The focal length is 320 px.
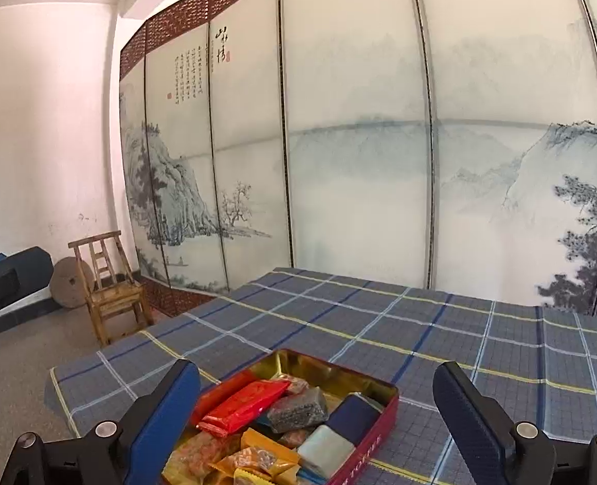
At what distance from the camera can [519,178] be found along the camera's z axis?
64.8 centimetres

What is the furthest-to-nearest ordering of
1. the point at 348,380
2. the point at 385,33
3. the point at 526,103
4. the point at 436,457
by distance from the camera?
the point at 385,33 > the point at 526,103 > the point at 348,380 > the point at 436,457

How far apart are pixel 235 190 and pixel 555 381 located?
4.184 feet

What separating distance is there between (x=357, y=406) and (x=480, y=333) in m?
0.32

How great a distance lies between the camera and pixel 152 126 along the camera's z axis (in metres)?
1.60

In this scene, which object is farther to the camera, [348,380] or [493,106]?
[493,106]

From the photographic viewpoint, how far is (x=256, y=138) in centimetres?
118.0

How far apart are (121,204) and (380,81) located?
2824 mm

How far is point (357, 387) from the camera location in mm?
346

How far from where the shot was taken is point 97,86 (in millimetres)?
2463

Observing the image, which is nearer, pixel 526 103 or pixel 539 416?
pixel 539 416

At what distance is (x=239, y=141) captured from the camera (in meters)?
1.25

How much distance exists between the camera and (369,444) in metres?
0.25

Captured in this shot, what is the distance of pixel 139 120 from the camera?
167.6 centimetres

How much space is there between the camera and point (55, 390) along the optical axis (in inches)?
14.42

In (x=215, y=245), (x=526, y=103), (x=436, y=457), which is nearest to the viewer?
(x=436, y=457)

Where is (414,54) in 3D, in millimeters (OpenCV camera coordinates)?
(317, -545, 744)

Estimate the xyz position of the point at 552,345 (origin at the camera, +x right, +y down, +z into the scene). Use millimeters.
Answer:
(442, 167, 401)

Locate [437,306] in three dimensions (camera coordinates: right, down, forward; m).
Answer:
(0.297, 0.132, 0.620)

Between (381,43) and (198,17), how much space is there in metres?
1.05

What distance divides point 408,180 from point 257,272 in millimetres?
740

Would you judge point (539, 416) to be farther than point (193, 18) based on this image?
No

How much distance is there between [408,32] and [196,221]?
1.28 metres
